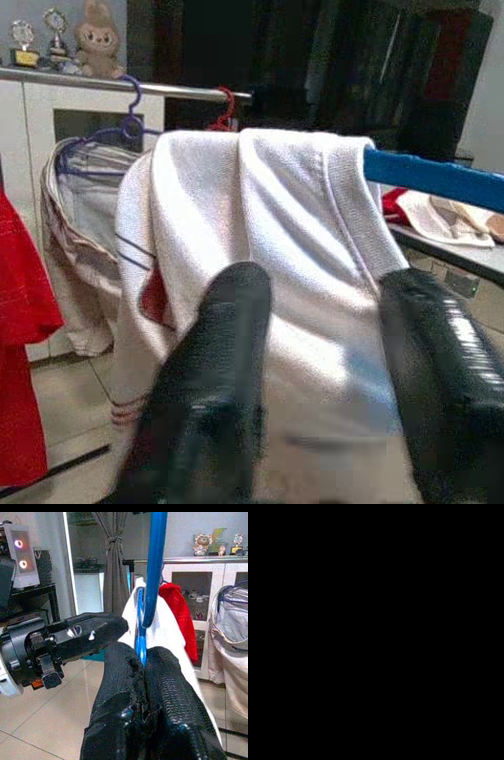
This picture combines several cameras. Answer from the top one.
Which sits further from the lens, the surface at (183,226) or the surface at (63,232)?
Answer: surface at (63,232)
What's the depth of the clothes rail @ (75,82) in this frame? In centimeters, please.
Answer: 72.7
Of the surface at (397,379) and the surface at (207,212), which is a longer way from the camera?
Answer: surface at (207,212)
How far away does the surface at (88,261) sit from the point where this was shot? In centimeters, please.
Answer: 76.2
Depth reading at the surface at (251,171)? In centimeters, please.
Answer: 13.1
From the clothes rail @ (75,82), how far is the surface at (207,212)? In centimeters, please.
Answer: 69.9
